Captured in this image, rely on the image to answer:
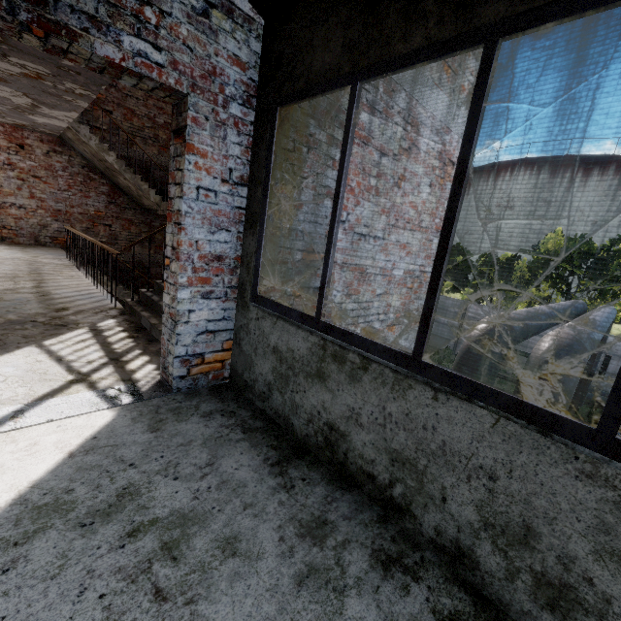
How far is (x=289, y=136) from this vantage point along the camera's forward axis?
2.68 metres

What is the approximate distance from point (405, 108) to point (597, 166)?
85.0 meters

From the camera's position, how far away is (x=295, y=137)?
2723 millimetres

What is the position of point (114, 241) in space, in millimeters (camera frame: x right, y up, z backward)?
(-6818, 2407, -10773)

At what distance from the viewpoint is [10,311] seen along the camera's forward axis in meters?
3.79

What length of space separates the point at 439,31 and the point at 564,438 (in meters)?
1.78

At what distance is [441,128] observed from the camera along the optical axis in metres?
4.27

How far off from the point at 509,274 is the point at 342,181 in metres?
24.6

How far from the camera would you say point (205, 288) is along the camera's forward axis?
99.0 inches

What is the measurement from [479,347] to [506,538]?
3.59 meters

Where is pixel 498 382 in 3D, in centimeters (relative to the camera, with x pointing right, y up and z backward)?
(1021, -393, -1689)

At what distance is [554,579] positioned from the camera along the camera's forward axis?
1.18 meters

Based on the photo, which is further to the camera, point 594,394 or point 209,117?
point 594,394

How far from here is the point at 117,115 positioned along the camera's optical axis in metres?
9.97

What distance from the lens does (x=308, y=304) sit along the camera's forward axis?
11.1 ft

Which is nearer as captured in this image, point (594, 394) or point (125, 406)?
point (125, 406)

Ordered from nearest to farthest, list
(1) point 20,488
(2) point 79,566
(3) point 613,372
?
(2) point 79,566 → (1) point 20,488 → (3) point 613,372

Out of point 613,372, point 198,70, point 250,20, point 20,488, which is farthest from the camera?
point 613,372

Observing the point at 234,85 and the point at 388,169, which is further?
the point at 388,169

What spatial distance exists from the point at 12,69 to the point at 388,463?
728 centimetres

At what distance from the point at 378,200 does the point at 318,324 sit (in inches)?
92.3

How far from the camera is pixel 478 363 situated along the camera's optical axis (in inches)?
173

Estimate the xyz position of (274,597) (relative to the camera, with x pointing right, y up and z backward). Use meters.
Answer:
(-0.14, -1.14, -1.24)
